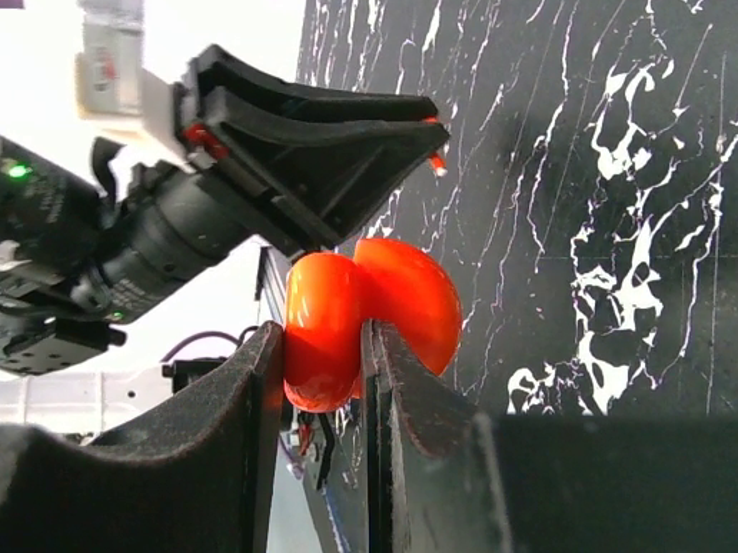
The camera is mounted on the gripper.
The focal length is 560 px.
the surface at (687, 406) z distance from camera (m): 0.182
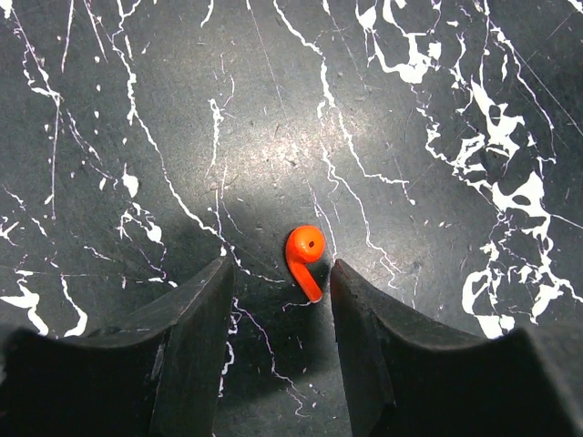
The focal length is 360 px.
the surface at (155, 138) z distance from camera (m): 0.145
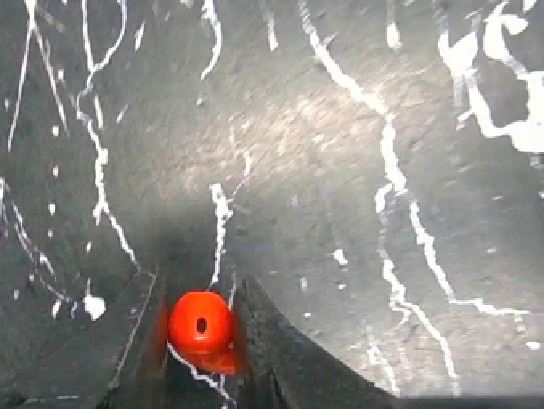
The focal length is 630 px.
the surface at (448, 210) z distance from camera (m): 0.180
